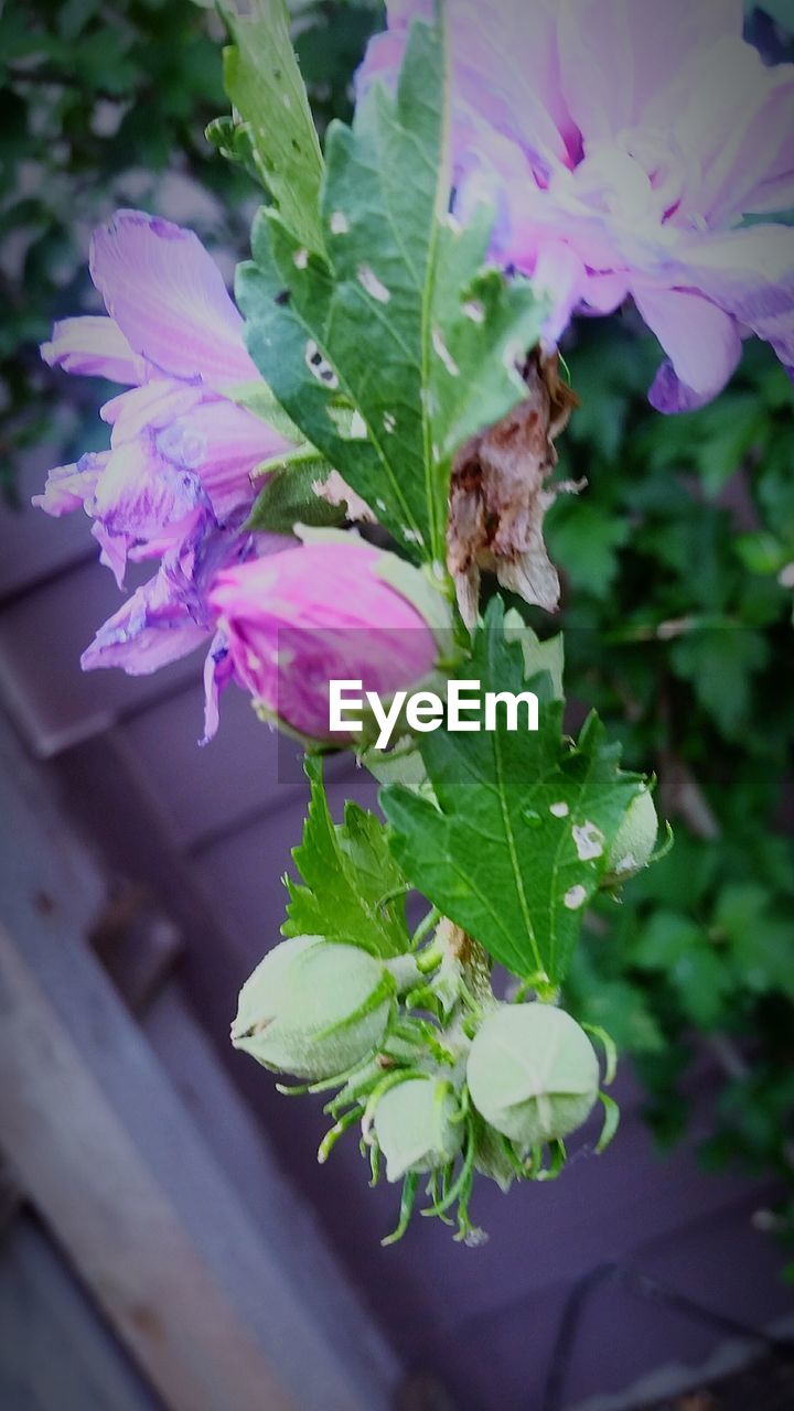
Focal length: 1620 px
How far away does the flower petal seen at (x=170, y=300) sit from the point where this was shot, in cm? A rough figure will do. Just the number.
22

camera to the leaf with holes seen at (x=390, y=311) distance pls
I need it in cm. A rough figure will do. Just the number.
19

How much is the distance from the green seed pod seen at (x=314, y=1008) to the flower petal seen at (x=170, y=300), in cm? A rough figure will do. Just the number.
10

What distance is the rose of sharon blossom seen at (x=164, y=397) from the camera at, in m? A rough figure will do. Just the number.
0.22

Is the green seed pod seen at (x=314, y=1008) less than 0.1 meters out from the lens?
No.

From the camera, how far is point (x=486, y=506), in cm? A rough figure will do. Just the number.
21

